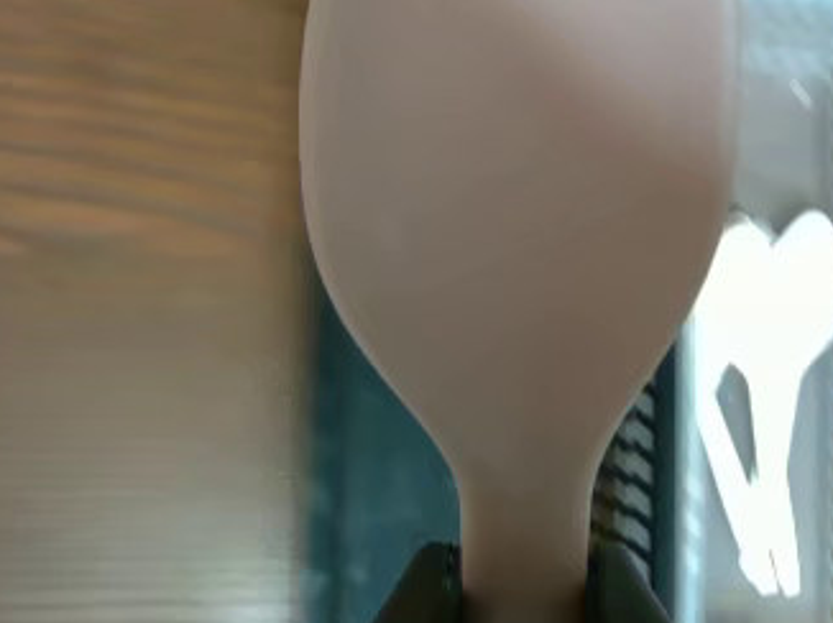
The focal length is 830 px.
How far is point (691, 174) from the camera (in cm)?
8.9
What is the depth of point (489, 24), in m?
0.083
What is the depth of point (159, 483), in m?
0.327
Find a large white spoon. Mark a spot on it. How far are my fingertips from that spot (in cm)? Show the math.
Where the fingertips would meet: at (500, 589), depth ≈ 9.5 cm
Large white spoon: at (517, 90), depth ≈ 8.4 cm
Ahead = object depth − fingertip depth = 8.4 − 9.5 = -1.1 cm
Right of the fingertips ≈ 0.2 cm
Down from the fingertips ≈ -5.4 cm
Distance = √(ahead² + right² + down²) = √((-1.1)² + 0.2² + (-5.4)²) = 5.5 cm
